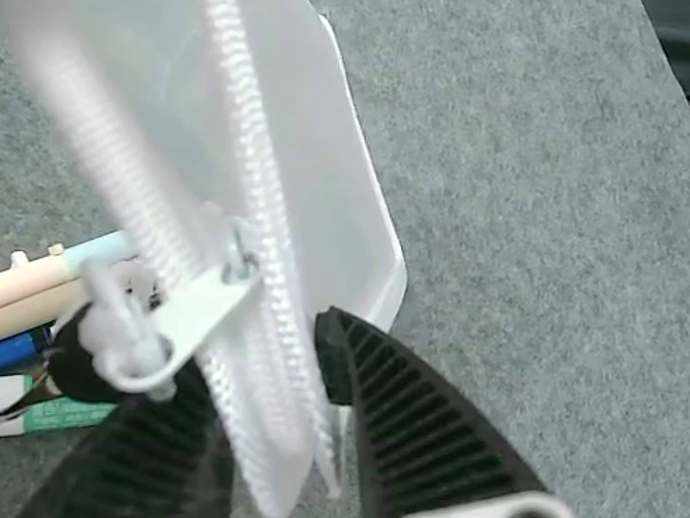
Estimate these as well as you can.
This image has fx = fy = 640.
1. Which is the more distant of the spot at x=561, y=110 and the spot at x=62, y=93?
the spot at x=561, y=110
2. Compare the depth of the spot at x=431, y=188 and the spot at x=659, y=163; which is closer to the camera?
the spot at x=431, y=188
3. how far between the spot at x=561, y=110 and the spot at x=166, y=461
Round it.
33 cm
